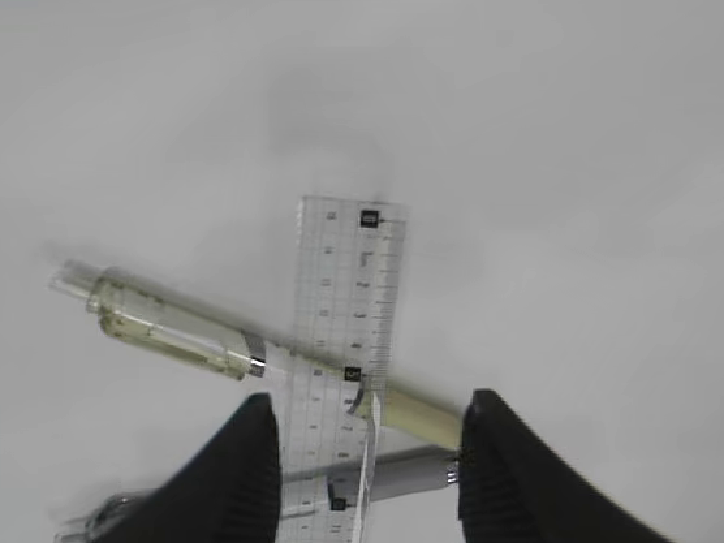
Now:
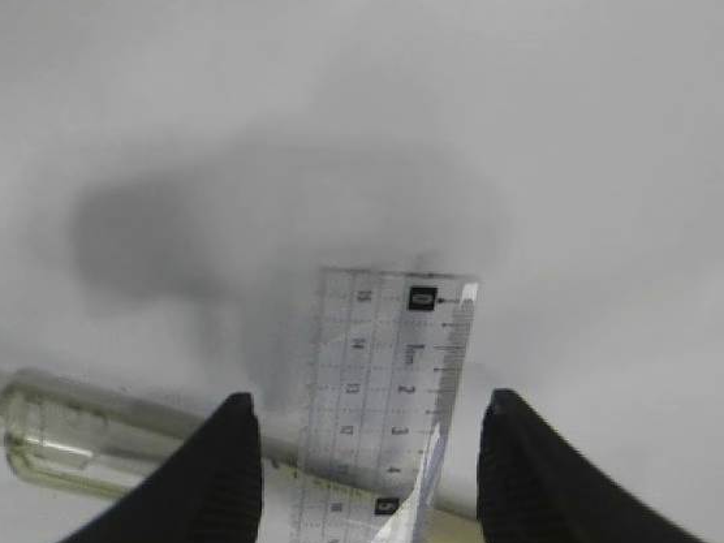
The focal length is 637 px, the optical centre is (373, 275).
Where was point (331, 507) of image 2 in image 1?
[314, 372]
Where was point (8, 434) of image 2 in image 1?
[100, 306]
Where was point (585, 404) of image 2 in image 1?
[495, 306]
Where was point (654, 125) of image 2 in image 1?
[521, 103]
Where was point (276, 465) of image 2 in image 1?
[277, 344]
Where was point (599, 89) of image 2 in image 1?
[481, 79]
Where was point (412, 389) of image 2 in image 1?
[366, 285]
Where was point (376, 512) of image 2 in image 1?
[345, 378]
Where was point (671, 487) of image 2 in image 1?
[569, 378]
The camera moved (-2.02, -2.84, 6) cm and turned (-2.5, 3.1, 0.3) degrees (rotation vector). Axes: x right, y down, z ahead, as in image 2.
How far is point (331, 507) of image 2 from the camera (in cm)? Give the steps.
In image 1: (314, 372)
Lens distortion: small
Without the rotation = (314, 372) rotated by (2.5, -3.1, -0.3) degrees = (280, 345)
Shift in y = 345 - 507 = -162 px
Pixels from centre = 345 - 275 = 70 px
Depth = (focal length * move down - pixels from centre * move ahead) / shift = (637 * (-2.84) - 70 * 6) / (-162) = (-1809.08 - 420) / (-162) = -2229.08 / (-162) = 13.8 cm
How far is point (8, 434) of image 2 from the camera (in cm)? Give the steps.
In image 1: (100, 306)
Lens distortion: small
Without the rotation = (100, 306) rotated by (2.5, -3.1, -0.3) degrees = (59, 280)
Shift in y = 280 - 434 = -154 px
Pixels from centre = 280 - 275 = 5 px
Depth = (focal length * move down - pixels from centre * move ahead) / shift = (637 * (-2.84) - 5 * 6) / (-154) = (-1809.08 - 30) / (-154) = -1839.08 / (-154) = 11.9 cm
